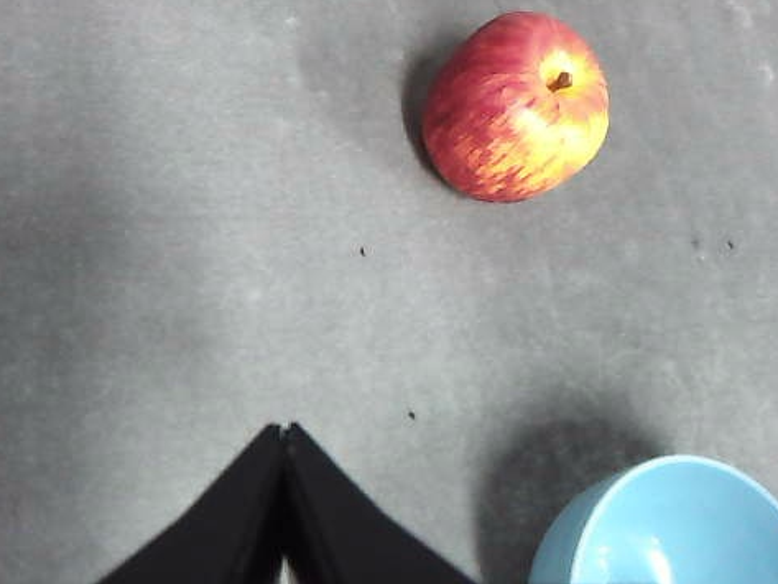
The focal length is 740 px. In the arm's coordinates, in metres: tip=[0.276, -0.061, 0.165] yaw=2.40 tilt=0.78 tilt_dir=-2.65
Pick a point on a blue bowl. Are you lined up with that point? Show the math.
Blue bowl: at (675, 543)
Going straight down, the gripper lands at: (150, 534)
Error right in the image ≈ 0.219 m
Error up in the image ≈ -0.002 m
Image right, in the arm's axes = (cos(yaw), sin(yaw)) = (cos(2.40), sin(2.40)) = (-0.737, 0.675)
Image up, in the arm's axes = (-sin(yaw), cos(yaw)) = (-0.675, -0.737)
Move = error right × image right + error up × image up = 0.219 × (-0.737, 0.675) + (-0.002) × (-0.675, -0.737) = (-0.160, 0.149) m
New position = tip + move = (0.276, -0.061) + (-0.160, 0.149) = (0.116, 0.088) m
Length of the move = √((-0.160)² + 0.149²) = 0.219 m
Lined up (within 0.02 m)? 0.219 ≥ 0.02, so no
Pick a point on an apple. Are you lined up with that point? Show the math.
Apple: at (517, 104)
Going straight down, the gripper lands at: (150, 534)
Error right in the image ≈ 0.124 m
Error up in the image ≈ 0.158 m
Image right, in the arm's axes = (cos(yaw), sin(yaw)) = (cos(2.40), sin(2.40)) = (-0.737, 0.675)
Image up, in the arm's axes = (-sin(yaw), cos(yaw)) = (-0.675, -0.737)
Move = error right × image right + error up × image up = 0.124 × (-0.737, 0.675) + 0.158 × (-0.675, -0.737) = (-0.198, -0.033) m
New position = tip + move = (0.276, -0.061) + (-0.198, -0.033) = (0.078, -0.094) m
Length of the move = √((-0.198)² + (-0.033)²) = 0.201 m
Lined up (within 0.02 m)? 0.201 ≥ 0.02, so no
